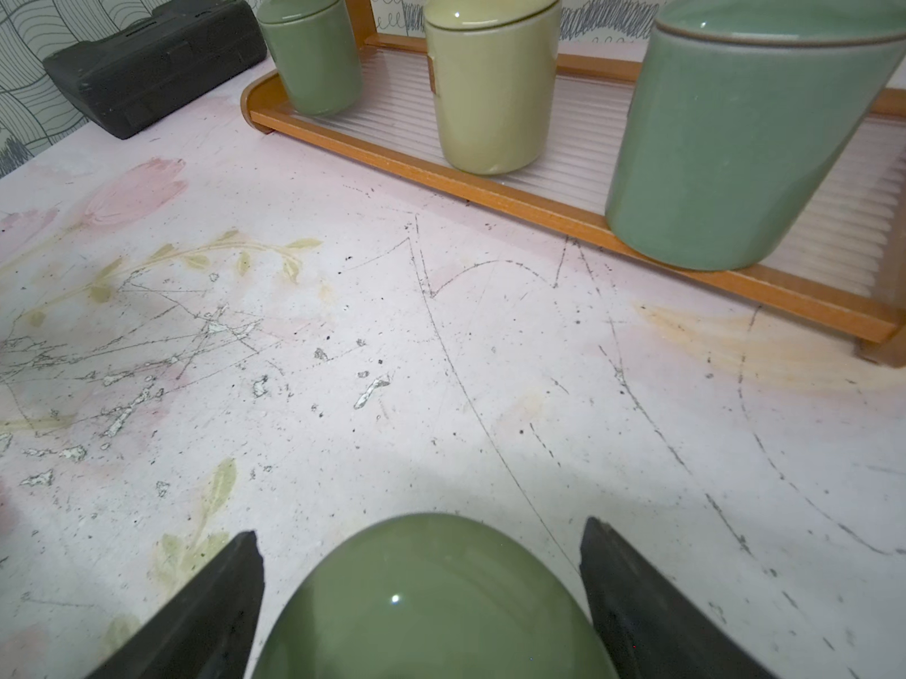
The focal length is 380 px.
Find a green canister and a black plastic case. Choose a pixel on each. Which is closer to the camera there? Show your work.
Green canister: at (305, 26), depth ≈ 30.4 cm
Black plastic case: at (131, 76), depth ≈ 43.6 cm
Depths: 30.4 < 43.6
Closer: green canister
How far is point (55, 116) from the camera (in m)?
0.53
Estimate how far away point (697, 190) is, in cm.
15.5
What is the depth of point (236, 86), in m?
0.50
